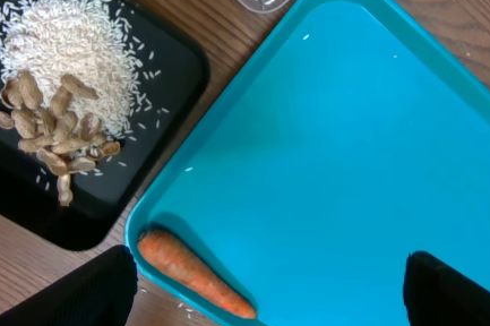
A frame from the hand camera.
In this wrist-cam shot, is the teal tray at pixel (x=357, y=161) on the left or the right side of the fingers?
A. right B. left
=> A
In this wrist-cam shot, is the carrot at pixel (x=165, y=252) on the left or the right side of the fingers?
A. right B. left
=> B
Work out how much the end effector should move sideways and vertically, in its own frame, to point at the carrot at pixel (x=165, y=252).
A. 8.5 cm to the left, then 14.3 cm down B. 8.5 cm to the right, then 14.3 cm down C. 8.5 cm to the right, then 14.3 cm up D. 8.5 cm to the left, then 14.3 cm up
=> A
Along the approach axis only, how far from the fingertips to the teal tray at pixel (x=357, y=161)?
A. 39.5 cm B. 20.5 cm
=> B
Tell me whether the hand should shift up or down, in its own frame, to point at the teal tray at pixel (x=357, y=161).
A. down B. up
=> A
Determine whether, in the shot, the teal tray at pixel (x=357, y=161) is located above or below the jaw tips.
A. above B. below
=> A
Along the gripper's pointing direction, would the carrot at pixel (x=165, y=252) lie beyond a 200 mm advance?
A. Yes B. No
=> B
